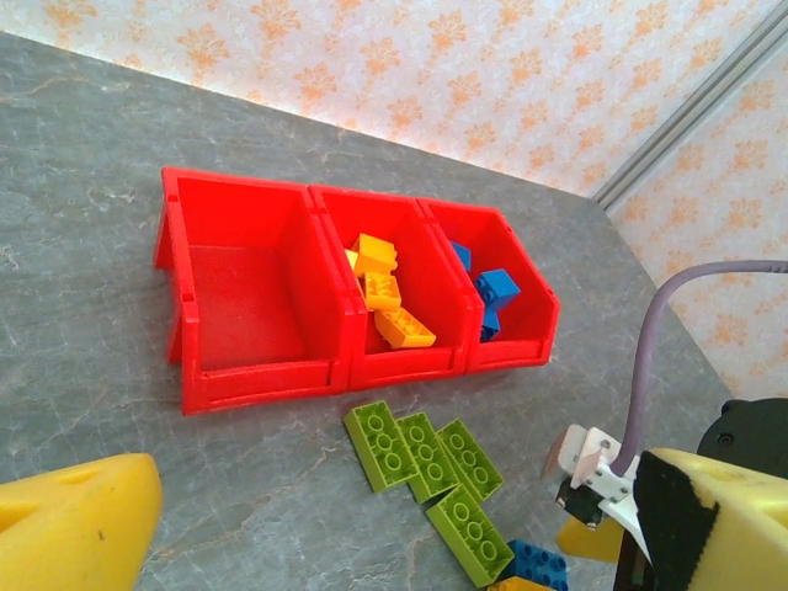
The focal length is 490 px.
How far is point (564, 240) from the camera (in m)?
0.775
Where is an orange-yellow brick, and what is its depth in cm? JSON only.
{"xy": [400, 329], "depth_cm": 43.6}
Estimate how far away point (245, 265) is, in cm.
44.0
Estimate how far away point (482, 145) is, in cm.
80.7
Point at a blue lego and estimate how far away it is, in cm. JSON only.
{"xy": [496, 288], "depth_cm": 48.4}
